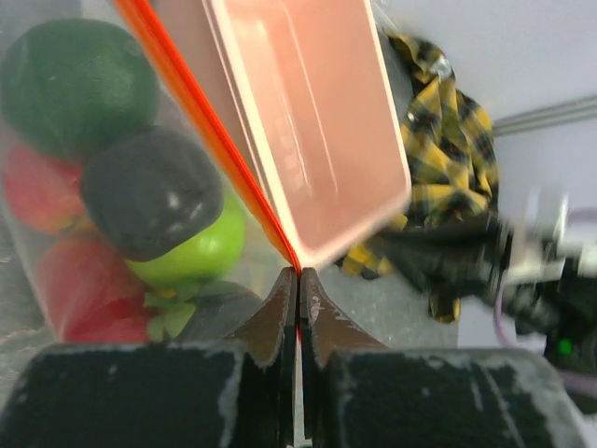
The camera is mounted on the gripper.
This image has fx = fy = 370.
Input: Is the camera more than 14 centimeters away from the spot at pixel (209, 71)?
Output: yep
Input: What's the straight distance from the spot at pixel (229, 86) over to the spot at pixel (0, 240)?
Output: Estimated: 21.5 centimeters.
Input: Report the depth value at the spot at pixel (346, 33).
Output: Roughly 41.6 centimeters.
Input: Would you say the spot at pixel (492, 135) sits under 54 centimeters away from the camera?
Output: nope
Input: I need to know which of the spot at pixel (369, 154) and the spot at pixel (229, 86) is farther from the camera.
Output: I think the spot at pixel (369, 154).
